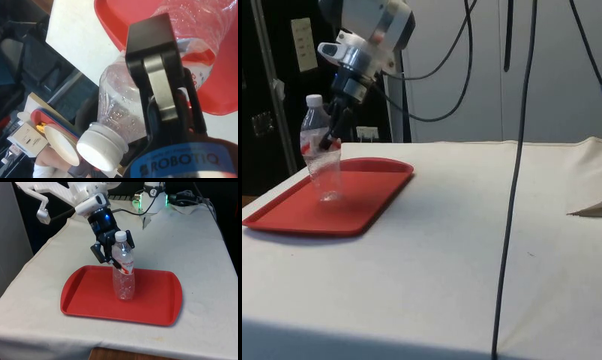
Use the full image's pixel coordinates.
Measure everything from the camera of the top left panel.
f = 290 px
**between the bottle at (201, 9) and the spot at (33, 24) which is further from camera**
spot at (33, 24)

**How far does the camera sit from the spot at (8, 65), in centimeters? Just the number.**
204.3

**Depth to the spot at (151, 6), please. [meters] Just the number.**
0.388

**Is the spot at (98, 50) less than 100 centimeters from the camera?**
Yes

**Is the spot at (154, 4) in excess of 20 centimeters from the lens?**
Yes

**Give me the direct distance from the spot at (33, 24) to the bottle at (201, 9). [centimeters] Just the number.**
227.9

